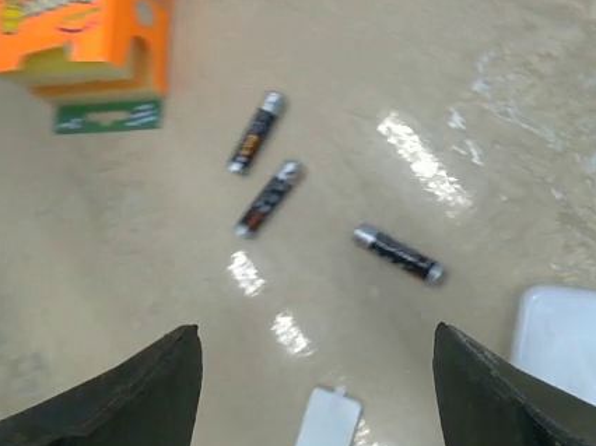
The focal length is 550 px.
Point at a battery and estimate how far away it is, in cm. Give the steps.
Location: (370, 238)
Endpoints: (354, 229), (441, 278)
Size in the image = √((441 − 354)² + (278 − 229)²) = 100 px
Physical size ≈ 4.4 cm
Depth = focal length × physical size ÷ size in the image = 550 × 4.4 ÷ 100 = 24.2 cm
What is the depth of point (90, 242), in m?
0.294
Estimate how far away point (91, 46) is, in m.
0.244
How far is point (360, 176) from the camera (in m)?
0.255
